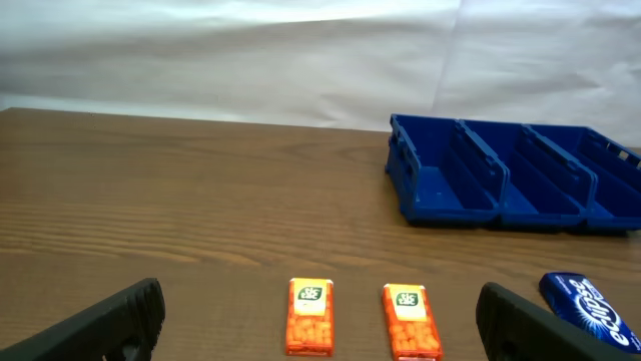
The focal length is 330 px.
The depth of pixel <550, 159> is 40.3 centimeters.
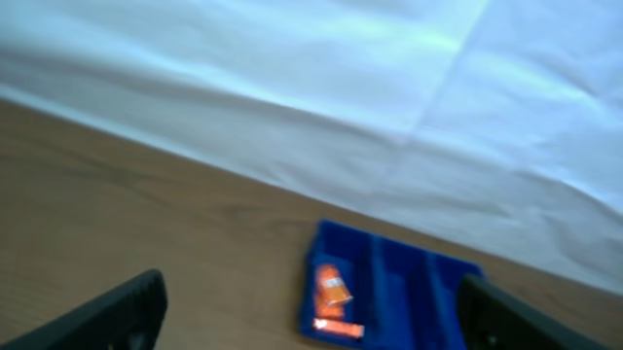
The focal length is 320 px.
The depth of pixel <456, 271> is 55.1 centimeters.
